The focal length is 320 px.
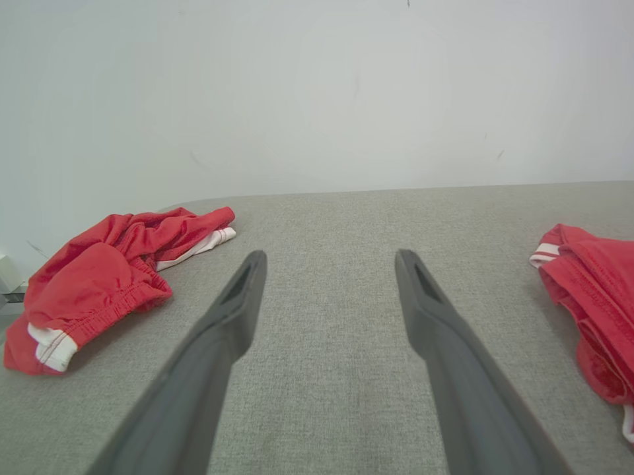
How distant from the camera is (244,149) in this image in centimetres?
61.7

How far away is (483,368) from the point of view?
6.4cm

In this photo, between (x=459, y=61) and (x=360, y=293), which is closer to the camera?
(x=360, y=293)

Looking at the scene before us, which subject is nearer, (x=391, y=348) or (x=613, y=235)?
(x=391, y=348)

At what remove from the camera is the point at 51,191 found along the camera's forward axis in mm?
677

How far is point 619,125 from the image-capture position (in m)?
0.55

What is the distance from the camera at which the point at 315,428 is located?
179 millimetres

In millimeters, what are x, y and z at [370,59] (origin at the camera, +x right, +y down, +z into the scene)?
(91, -299, 536)

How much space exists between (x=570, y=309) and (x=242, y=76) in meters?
0.57

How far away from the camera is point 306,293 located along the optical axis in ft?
0.88

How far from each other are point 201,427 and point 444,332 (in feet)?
0.19

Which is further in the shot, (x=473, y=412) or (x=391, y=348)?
(x=391, y=348)

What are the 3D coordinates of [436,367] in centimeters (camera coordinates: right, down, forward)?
(2.9, 3.2, 7.4)

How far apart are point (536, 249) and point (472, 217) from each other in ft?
0.27

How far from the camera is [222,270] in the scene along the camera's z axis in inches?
12.26

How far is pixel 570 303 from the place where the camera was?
0.20m

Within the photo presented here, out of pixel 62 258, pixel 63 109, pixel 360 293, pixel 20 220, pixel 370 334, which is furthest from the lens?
pixel 20 220

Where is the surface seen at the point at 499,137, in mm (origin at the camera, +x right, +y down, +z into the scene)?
(339, -186, 578)

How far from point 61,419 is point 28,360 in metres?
0.06

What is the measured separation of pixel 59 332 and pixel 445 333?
0.27m

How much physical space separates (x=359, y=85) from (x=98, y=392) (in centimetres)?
55.3

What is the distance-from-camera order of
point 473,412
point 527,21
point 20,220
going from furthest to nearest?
point 20,220, point 527,21, point 473,412

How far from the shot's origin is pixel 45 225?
0.72 meters
